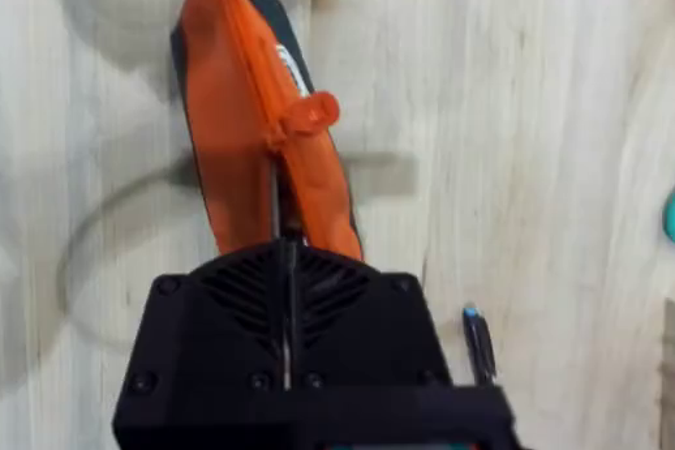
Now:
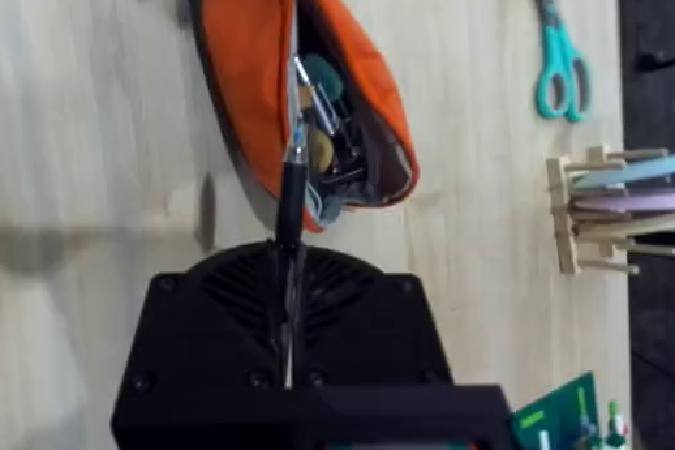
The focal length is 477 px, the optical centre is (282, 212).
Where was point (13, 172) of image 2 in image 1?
out of view
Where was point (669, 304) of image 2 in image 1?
out of view
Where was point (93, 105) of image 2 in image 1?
[61, 182]
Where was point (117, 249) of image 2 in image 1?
[71, 328]
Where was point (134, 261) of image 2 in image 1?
[86, 343]
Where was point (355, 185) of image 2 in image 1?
hidden
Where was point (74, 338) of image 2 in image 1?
[22, 404]
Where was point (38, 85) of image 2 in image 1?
[11, 159]
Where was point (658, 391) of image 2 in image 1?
out of view
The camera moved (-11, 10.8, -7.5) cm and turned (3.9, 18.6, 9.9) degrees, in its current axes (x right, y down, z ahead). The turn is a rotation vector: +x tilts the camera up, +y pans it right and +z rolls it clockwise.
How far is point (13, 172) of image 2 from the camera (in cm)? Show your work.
Same point in image 1: out of view, so can't triangulate
Depth by eye ≈ 31.4 cm
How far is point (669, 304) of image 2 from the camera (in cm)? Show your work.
Same point in image 1: out of view, so can't triangulate
Depth by eye ≈ 221.7 cm
